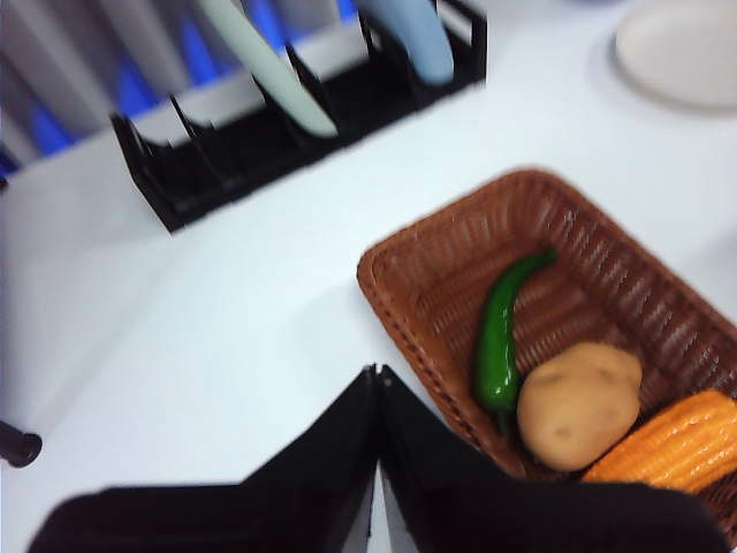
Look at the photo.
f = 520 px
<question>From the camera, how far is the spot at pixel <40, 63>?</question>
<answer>59.7 centimeters.</answer>
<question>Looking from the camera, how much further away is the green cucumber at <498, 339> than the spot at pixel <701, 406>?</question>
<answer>6.9 centimeters.</answer>
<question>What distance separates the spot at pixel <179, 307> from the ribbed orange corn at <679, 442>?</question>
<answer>41.9 centimeters.</answer>
